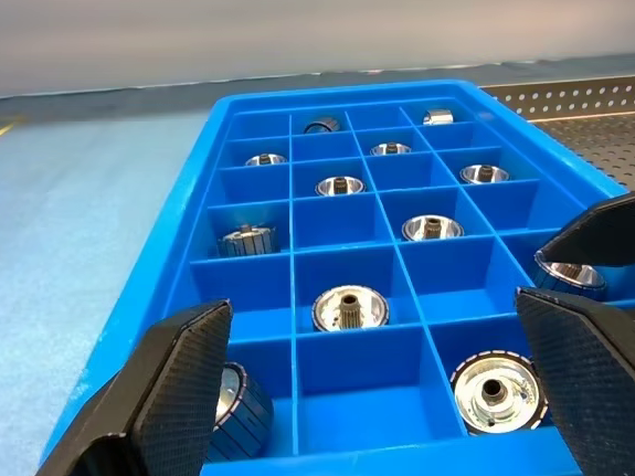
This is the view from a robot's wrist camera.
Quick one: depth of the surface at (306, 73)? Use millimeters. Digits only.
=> 679
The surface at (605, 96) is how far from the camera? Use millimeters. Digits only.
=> 503
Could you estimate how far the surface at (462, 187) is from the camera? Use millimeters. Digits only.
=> 259
